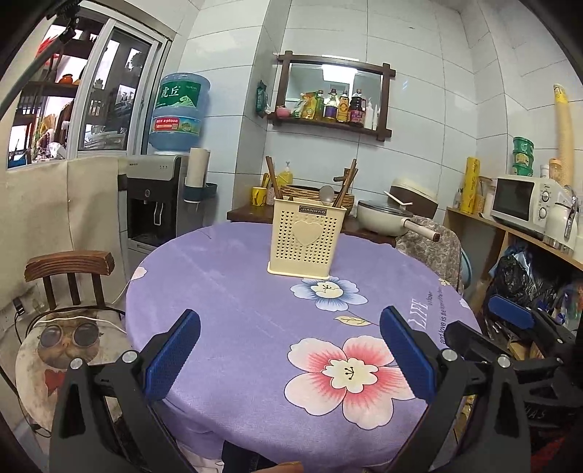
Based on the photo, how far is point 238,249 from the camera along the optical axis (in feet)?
1.811

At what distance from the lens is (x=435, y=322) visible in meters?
0.328

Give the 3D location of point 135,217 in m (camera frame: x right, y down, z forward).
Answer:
(-0.756, -0.138, 0.891)

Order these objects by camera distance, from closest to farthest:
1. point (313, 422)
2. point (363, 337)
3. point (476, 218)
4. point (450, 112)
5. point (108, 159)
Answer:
1. point (313, 422)
2. point (363, 337)
3. point (108, 159)
4. point (476, 218)
5. point (450, 112)

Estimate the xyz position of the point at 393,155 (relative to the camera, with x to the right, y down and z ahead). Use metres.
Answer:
(0.652, -0.572, 1.226)

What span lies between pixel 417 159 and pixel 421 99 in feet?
1.458

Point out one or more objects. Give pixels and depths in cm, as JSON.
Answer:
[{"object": "pale spoon", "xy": [327, 193], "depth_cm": 47.1}, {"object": "round counter", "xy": [226, 291], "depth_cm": 36.7}]

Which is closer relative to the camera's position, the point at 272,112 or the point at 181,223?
the point at 181,223

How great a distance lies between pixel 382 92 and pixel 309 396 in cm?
154.2

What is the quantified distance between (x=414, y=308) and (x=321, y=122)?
3.838ft

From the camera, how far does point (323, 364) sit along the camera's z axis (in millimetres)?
238

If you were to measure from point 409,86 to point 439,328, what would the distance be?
1.507 m

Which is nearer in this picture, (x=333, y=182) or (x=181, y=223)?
(x=181, y=223)

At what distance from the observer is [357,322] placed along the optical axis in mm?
328

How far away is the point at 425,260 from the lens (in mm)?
874

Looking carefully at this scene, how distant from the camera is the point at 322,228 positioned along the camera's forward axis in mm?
430

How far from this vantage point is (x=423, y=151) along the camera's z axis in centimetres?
117.5

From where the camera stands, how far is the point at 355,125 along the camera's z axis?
3.680 feet
